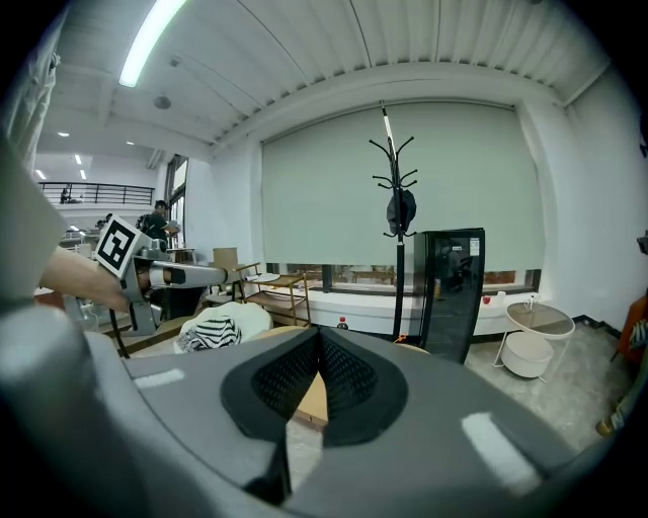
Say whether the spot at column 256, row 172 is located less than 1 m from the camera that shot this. no
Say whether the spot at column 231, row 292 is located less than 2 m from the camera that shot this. yes
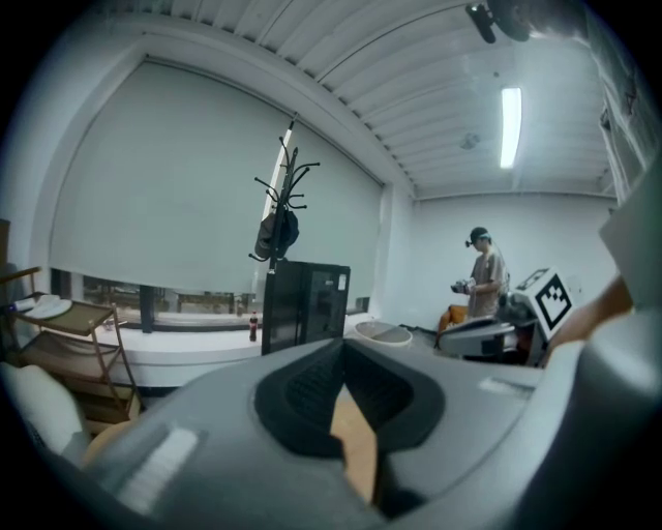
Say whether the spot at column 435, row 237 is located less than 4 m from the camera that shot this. yes
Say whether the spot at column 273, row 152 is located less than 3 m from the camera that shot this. yes
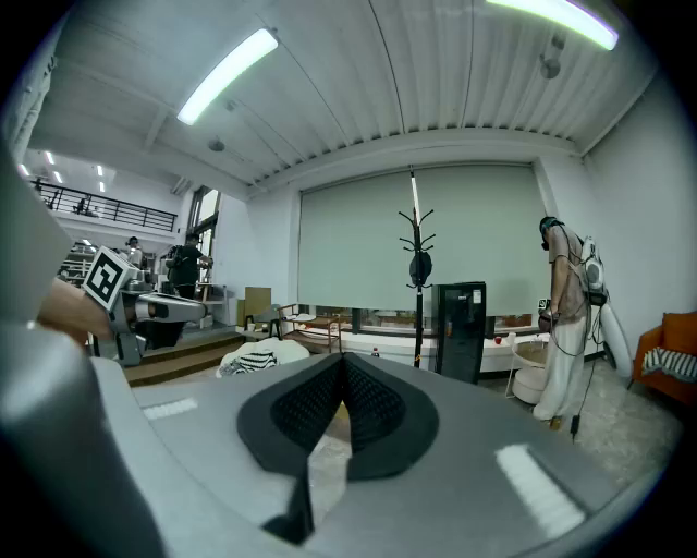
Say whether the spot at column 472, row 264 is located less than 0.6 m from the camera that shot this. no
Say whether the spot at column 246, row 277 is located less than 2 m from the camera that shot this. no
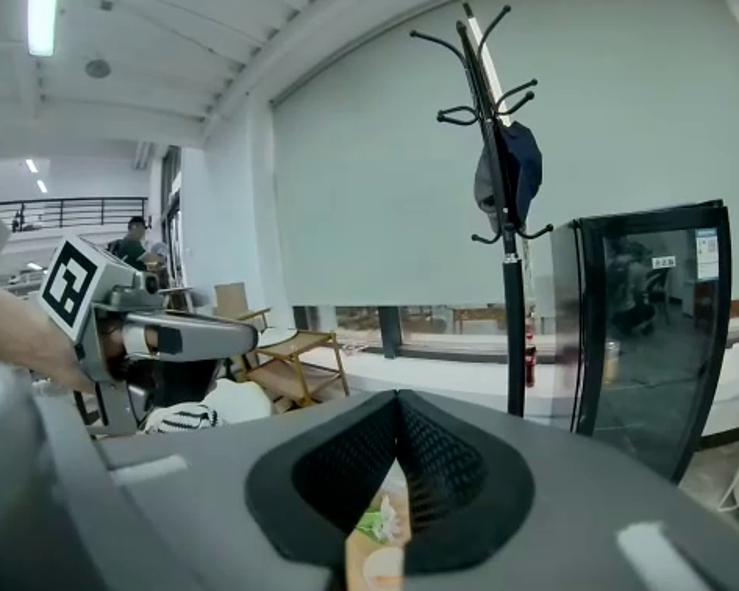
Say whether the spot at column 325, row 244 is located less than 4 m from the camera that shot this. yes
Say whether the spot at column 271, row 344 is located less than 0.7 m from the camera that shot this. no
